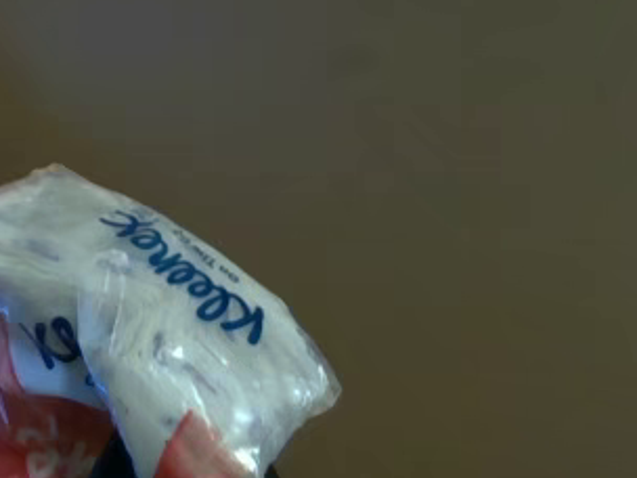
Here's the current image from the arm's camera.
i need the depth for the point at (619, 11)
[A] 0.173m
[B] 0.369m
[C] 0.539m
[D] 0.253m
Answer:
[A] 0.173m
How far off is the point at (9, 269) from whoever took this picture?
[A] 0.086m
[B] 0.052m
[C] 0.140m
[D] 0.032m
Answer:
[A] 0.086m
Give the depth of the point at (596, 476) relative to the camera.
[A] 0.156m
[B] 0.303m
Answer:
[B] 0.303m
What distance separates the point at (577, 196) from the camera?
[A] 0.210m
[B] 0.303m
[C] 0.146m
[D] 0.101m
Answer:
[A] 0.210m
